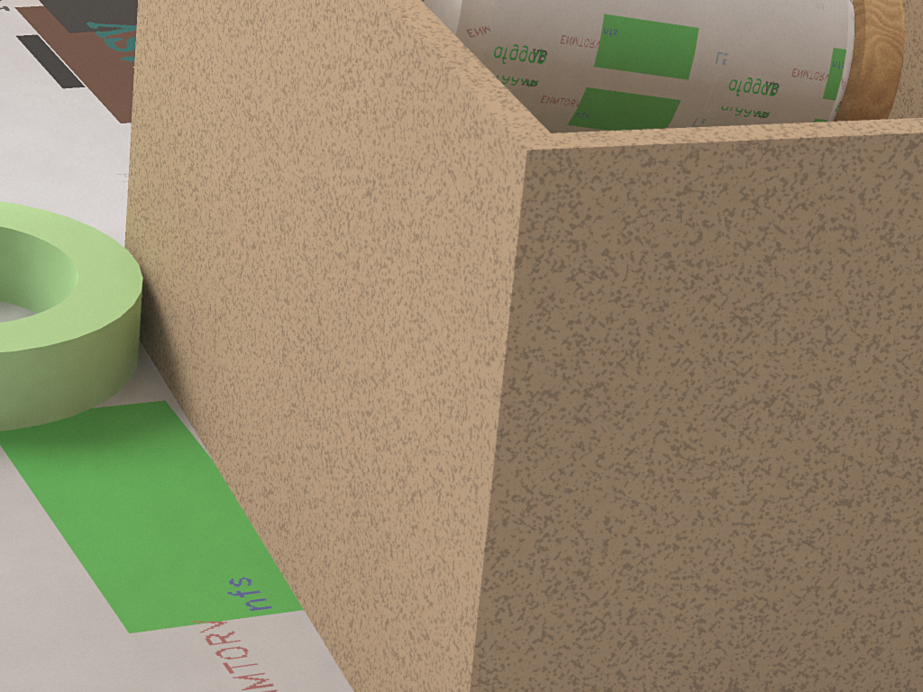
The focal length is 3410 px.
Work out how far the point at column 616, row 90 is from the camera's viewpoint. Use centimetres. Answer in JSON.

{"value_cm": 84.5}

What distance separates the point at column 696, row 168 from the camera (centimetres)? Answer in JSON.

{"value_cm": 71.2}

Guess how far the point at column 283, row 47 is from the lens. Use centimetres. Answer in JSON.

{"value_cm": 85.1}

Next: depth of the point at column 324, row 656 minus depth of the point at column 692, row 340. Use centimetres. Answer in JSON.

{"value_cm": 11.2}

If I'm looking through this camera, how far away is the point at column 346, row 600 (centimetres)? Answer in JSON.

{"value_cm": 82.9}

